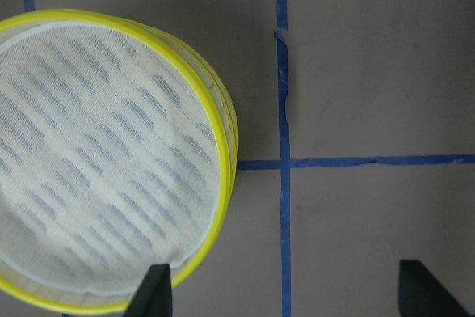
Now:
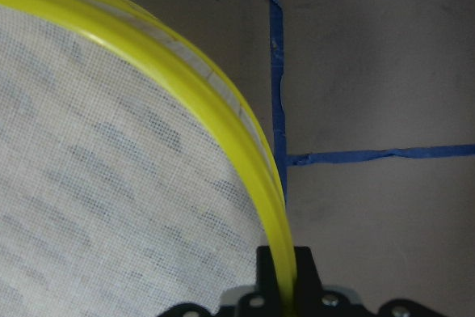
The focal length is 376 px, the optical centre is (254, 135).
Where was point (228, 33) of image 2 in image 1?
[245, 64]
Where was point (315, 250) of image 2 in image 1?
[314, 238]
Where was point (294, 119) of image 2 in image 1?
[296, 130]
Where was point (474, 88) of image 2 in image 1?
[441, 109]
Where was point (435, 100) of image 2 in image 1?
[409, 118]
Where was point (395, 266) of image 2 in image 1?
[380, 256]
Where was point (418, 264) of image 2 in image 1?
[399, 255]
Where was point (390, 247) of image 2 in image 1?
[375, 239]
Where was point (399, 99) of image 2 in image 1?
[380, 117]
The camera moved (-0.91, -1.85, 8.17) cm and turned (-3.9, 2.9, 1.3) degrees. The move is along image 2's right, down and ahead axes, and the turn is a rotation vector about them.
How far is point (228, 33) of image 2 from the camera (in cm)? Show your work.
Same point in image 1: (245, 64)
Lens distortion: small
Corrected for the turn = (245, 64) rotated by (3.9, -2.9, -1.3) degrees = (224, 37)
Parallax in x = 224 - 228 = -4 px, too small to triangulate
Depth: about 27.9 cm
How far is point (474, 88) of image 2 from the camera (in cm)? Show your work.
Same point in image 1: (441, 109)
Lens distortion: small
Corrected for the turn = (441, 109) rotated by (3.9, -2.9, -1.3) degrees = (418, 80)
Parallax in x = 418 - 474 = -56 px
Pixels from centre = 418 - 254 = 164 px
Depth = (focal length * move right - pixels from centre * move ahead) / parallax = (376 * (-0.91) - 164 * 8.17) / (-56) = (-342.16 - 1339.88) / (-56) = -1682.04 / (-56) = 30.0 cm
